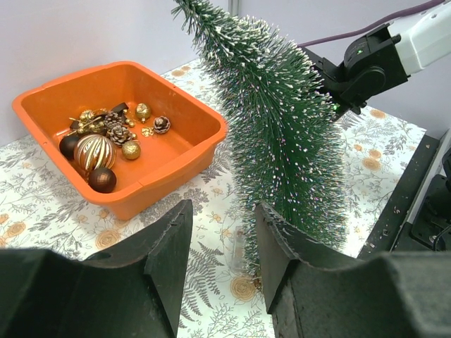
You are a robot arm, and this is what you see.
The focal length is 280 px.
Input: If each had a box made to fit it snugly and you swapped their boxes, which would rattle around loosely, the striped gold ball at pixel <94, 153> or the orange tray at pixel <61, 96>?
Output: The striped gold ball
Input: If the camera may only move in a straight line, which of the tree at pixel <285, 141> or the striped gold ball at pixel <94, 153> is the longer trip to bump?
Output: The striped gold ball
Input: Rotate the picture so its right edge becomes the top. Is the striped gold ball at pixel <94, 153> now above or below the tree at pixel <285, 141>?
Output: Below
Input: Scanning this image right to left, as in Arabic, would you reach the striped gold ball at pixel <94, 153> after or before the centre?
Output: After
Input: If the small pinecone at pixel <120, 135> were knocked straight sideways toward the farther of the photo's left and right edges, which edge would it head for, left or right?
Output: Right
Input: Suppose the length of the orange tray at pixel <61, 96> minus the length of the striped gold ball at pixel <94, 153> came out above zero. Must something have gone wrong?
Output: No
